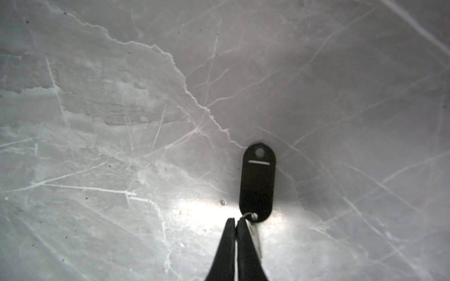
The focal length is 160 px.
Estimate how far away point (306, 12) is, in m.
0.095
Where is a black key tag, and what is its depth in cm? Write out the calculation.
Pixel: (260, 161)
Opposite edges: (254, 222), (260, 142)
Apparent span = sqrt((260 - 254)**2 + (222 - 142)**2) = 80 px
Actual span ~ 5.5 cm
Distance from the camera = focal length * actual span / apparent span = 160 * 5.5 / 80 = 11.0 cm
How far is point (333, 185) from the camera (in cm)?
10.5
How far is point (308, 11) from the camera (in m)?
0.095
